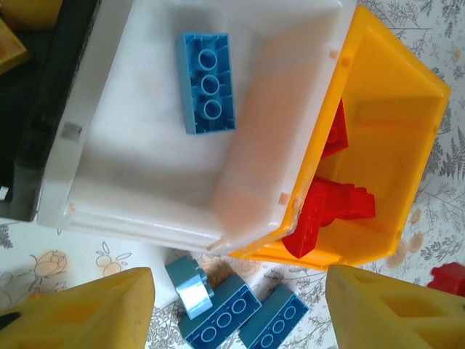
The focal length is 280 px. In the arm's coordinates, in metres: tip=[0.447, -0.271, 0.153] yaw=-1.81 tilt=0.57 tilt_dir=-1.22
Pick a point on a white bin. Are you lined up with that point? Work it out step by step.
White bin: pixel (145, 189)
Where the gripper would land: (168, 211)
Offset right in the picture ≈ -0.007 m
Offset up in the picture ≈ 0.010 m
Picture right, in the arm's axes = (cos(yaw), sin(yaw)) = (cos(-1.81), sin(-1.81)) = (-0.237, -0.972)
Picture up, in the arm's axes = (-sin(yaw), cos(yaw)) = (0.972, -0.237)
Move = offset right × picture right + offset up × picture up = -0.007 × (-0.237, -0.972) + 0.010 × (0.972, -0.237) = (0.011, 0.004) m
Goal = tip + move = (0.447, -0.271) + (0.011, 0.004) = (0.458, -0.267) m
Length of the move = √(0.011² + 0.004²) = 0.012 m
Lined up (within 0.02 m)? 0.012 < 0.02, so yes
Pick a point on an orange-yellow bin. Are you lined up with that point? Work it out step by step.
Orange-yellow bin: pixel (392, 109)
Where the gripper would land: (168, 211)
Offset right in the picture ≈ 0.197 m
Offset up in the picture ≈ 0.067 m
Picture right, in the arm's axes = (cos(yaw), sin(yaw)) = (cos(-1.81), sin(-1.81)) = (-0.237, -0.972)
Picture up, in the arm's axes = (-sin(yaw), cos(yaw)) = (0.972, -0.237)
Move = offset right × picture right + offset up × picture up = 0.197 × (-0.237, -0.972) + 0.067 × (0.972, -0.237) = (0.018, -0.207) m
Goal = tip + move = (0.447, -0.271) + (0.018, -0.207) = (0.465, -0.478) m
Length of the move = √(0.018² + (-0.207)²) = 0.208 m
Lined up (within 0.02 m)? 0.208 ≥ 0.02, so no
